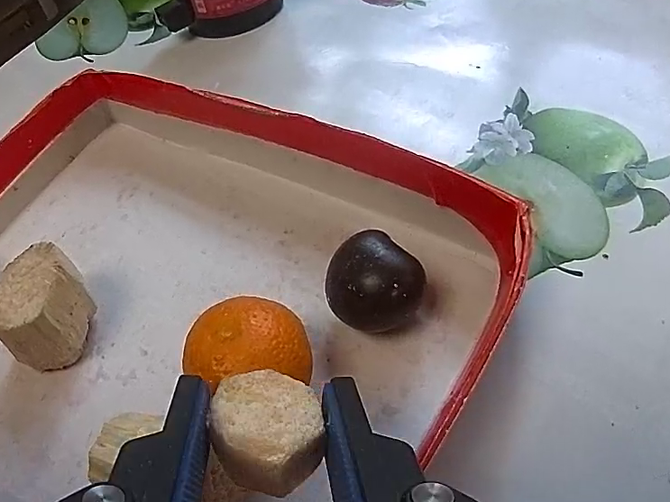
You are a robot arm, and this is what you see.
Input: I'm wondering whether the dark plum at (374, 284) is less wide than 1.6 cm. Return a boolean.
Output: false
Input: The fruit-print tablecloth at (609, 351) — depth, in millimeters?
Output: 135 mm
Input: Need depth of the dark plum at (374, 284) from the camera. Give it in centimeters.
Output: 14.5 cm
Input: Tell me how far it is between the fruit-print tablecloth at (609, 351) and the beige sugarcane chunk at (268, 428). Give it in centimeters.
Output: 10.3 cm
